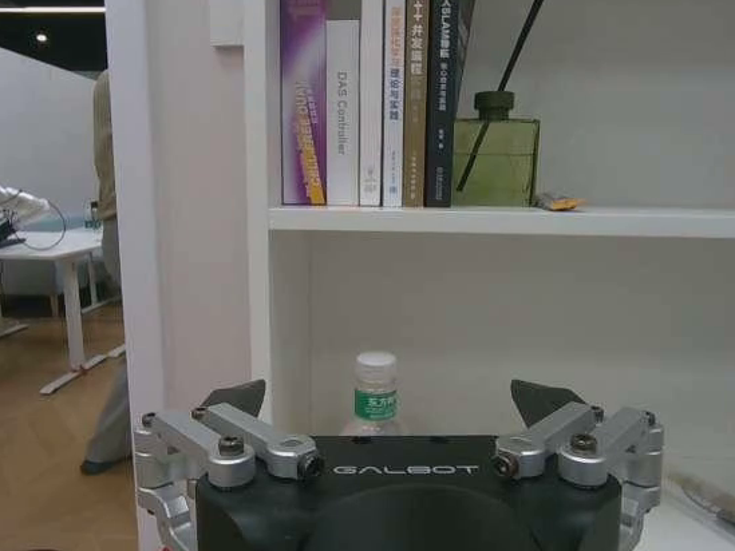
Question: Depth order question: does the surface at (288, 288) come after the surface at (487, 297) going away from the camera?
A: Yes B: No
Answer: B

Question: what depth is the surface at (54, 389) at
A: 2639 mm B: 5806 mm
Answer: A

Question: For this image, is the surface at (577, 300) less than 1000 mm away from the camera?
A: No B: Yes
Answer: B

Question: Could you check if the surface at (256, 102) is closer to the camera than 200 mm?
A: No B: Yes
Answer: A

Question: Compare the surface at (411, 203) with the surface at (688, 384): which one is closer to the camera?
A: the surface at (688, 384) B: the surface at (411, 203)
Answer: B

Question: Not the pixel distance, the real one: how far is the surface at (256, 102) from the surface at (54, 389)?
A: 2765 mm B: 10724 mm C: 5445 mm D: 1404 mm
Answer: A

